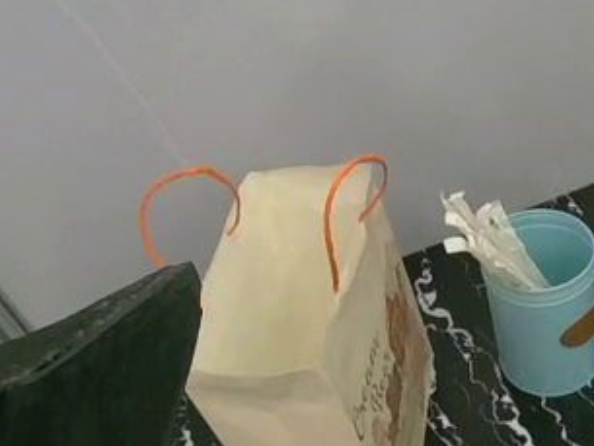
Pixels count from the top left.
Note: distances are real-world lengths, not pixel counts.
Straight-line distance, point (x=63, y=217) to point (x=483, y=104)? 451 mm
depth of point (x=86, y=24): 680 mm
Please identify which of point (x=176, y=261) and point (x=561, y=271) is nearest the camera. point (x=561, y=271)
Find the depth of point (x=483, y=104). 817 mm
